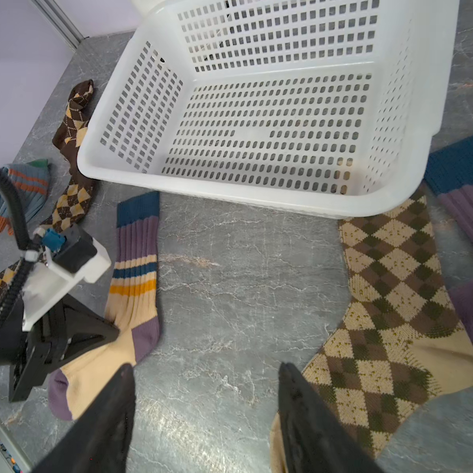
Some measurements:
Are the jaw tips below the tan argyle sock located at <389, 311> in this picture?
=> Yes.
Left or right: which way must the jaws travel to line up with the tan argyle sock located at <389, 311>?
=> Right.
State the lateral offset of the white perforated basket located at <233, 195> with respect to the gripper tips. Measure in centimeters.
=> Right 2.2 centimeters.
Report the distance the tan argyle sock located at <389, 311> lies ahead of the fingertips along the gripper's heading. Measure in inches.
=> 4.5 inches.
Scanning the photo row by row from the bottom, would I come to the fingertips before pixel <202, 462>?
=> No.
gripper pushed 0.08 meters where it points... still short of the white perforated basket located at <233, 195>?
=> Yes.
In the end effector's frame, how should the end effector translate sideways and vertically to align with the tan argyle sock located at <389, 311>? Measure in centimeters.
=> Right 15.7 centimeters and down 7.3 centimeters.
